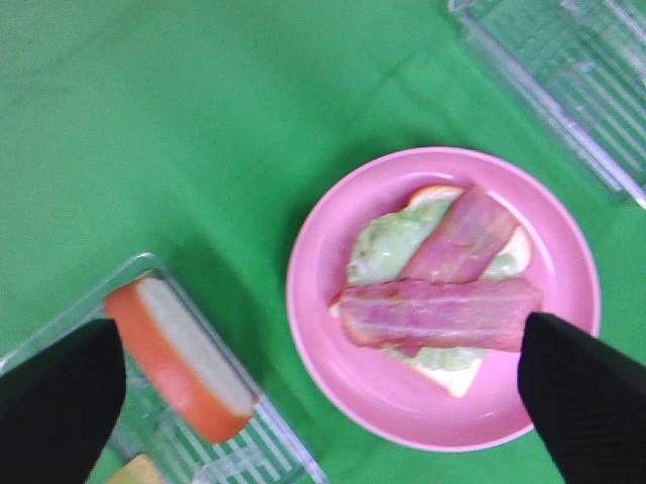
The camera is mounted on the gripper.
The off-center distance of the sandwich near (x=439, y=292) from the gripper centerline is 3.3 inches to the right.
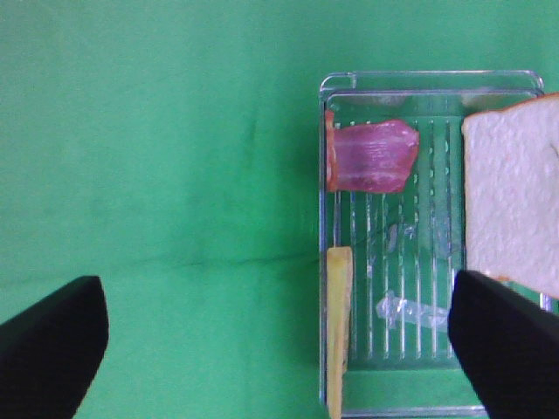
The off-center distance of the bacon from the gripper centerline is 2.6 inches to the right.
